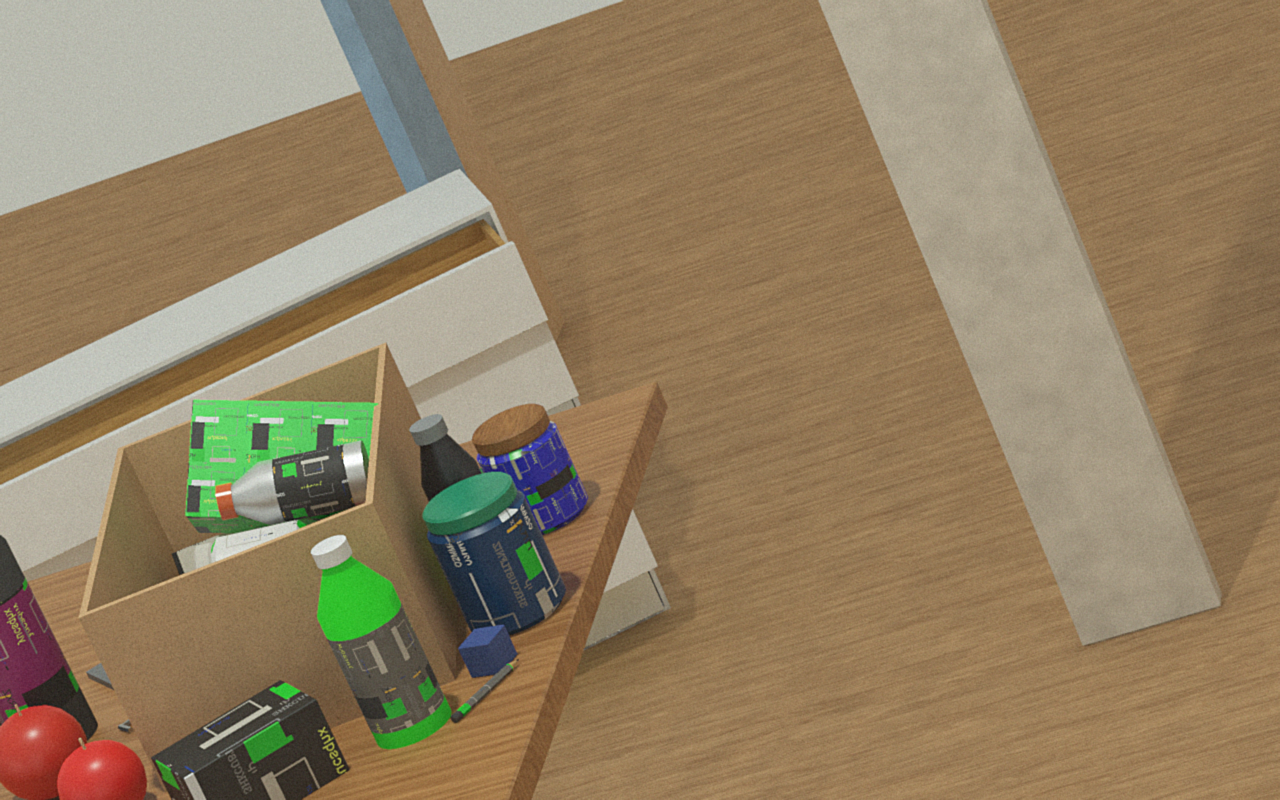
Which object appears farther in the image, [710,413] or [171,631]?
[710,413]

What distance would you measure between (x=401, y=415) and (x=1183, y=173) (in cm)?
268.2

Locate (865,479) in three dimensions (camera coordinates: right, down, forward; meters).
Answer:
(0.291, 0.103, 5.888)

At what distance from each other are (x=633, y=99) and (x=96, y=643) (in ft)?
13.766

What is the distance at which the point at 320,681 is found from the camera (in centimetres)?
372.8

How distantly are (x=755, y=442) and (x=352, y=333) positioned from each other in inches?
35.96

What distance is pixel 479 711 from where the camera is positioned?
365.4cm

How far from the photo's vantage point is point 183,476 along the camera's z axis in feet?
13.329

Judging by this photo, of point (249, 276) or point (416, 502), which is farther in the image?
point (249, 276)

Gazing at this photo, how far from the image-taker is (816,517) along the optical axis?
5.839 metres

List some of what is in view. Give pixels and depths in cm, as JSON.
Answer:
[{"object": "bottle", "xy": [377, 649], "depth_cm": 361.8}]

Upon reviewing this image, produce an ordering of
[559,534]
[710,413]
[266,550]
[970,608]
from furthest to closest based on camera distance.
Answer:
[710,413]
[970,608]
[559,534]
[266,550]

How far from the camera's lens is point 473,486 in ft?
12.395

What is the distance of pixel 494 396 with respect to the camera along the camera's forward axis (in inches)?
216.55

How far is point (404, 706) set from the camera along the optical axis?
11.929 feet

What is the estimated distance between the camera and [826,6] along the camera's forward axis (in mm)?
4908

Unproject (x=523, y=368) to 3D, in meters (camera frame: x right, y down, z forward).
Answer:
(-0.141, -0.038, 5.500)

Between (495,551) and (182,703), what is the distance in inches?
11.21
